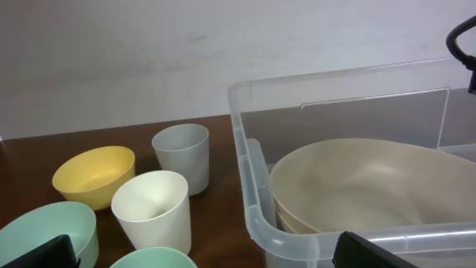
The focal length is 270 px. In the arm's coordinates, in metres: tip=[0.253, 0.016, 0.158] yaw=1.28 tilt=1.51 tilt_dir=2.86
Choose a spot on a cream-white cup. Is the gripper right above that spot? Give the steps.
Cream-white cup: at (150, 200)
Going straight down, the gripper lands: below the image
Offset right in the image ≈ -0.080 m
Offset up in the image ≈ 0.176 m
Image right, in the arm's axes = (cos(yaw), sin(yaw)) = (cos(1.28), sin(1.28)) = (0.287, 0.958)
Image up, in the arm's axes = (-sin(yaw), cos(yaw)) = (-0.958, 0.287)
Move = offset right · image right + offset up · image up = -0.080 · (0.287, 0.958) + 0.176 · (-0.958, 0.287) = (-0.192, -0.026) m
New position = tip + move = (0.253, 0.016) + (-0.192, -0.026) = (0.061, -0.010) m
Length of the move = √((-0.192)² + (-0.026)²) = 0.194 m
Lined up (within 0.02 m)? 0.194 ≥ 0.02, so no
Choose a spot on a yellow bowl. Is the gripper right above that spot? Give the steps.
Yellow bowl: at (88, 179)
Going straight down, the gripper lands: below the image
Offset right in the image ≈ -0.216 m
Offset up in the image ≈ 0.297 m
Image right, in the arm's axes = (cos(yaw), sin(yaw)) = (cos(1.28), sin(1.28)) = (0.287, 0.958)
Image up, in the arm's axes = (-sin(yaw), cos(yaw)) = (-0.958, 0.287)
Move = offset right · image right + offset up · image up = -0.216 · (0.287, 0.958) + 0.297 · (-0.958, 0.287) = (-0.347, -0.122) m
New position = tip + move = (0.253, 0.016) + (-0.347, -0.122) = (-0.094, -0.106) m
Length of the move = √((-0.347)² + (-0.122)²) = 0.368 m
Lined up (within 0.02 m)? 0.368 ≥ 0.02, so no
